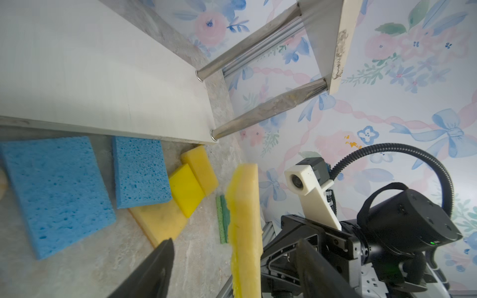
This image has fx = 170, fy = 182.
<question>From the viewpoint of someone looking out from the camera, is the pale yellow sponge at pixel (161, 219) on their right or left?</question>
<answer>left</answer>
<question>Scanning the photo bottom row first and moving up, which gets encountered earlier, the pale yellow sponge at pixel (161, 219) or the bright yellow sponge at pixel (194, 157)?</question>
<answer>the pale yellow sponge</answer>
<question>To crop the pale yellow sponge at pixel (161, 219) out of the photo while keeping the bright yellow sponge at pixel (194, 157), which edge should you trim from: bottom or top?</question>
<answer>bottom</answer>
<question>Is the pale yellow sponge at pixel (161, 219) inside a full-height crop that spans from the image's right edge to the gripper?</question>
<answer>no</answer>
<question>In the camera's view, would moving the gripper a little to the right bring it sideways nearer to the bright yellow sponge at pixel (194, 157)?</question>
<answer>no</answer>
